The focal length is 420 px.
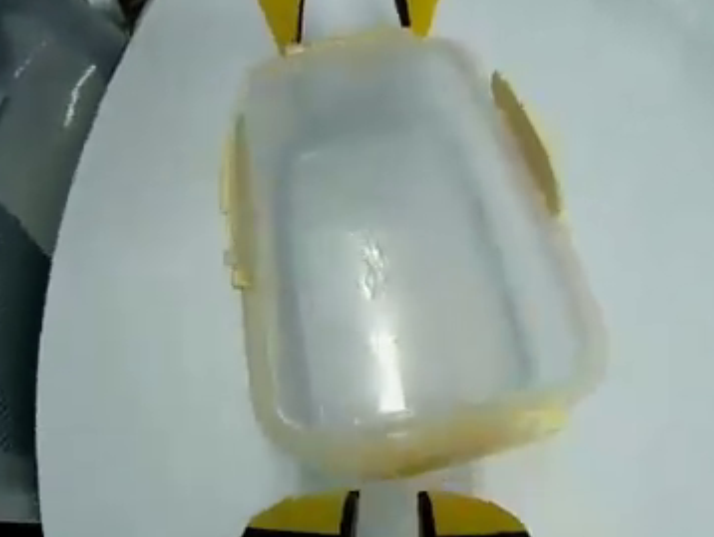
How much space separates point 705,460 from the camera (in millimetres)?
146

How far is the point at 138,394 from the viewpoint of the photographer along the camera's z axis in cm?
18.8

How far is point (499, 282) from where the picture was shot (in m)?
0.20

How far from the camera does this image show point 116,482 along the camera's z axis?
168 mm

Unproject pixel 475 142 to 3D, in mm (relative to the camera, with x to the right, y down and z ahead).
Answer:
(68, -75, 234)

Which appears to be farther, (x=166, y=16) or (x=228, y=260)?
(x=166, y=16)

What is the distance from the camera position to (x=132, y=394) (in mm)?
188

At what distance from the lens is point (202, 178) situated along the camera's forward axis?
243 mm

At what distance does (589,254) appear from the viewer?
7.95 inches

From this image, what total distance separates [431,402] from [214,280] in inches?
4.89

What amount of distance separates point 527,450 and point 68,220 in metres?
0.31

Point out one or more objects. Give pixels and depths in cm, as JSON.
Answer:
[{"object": "container", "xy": [401, 250], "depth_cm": 21.1}]

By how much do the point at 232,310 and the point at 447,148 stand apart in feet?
0.48

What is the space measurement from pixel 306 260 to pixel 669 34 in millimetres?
452

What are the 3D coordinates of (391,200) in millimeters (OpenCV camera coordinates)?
(18, -36, 223)

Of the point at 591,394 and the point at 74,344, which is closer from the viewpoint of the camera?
the point at 591,394

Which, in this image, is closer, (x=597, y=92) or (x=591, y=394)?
(x=591, y=394)

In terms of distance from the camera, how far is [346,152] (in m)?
0.24
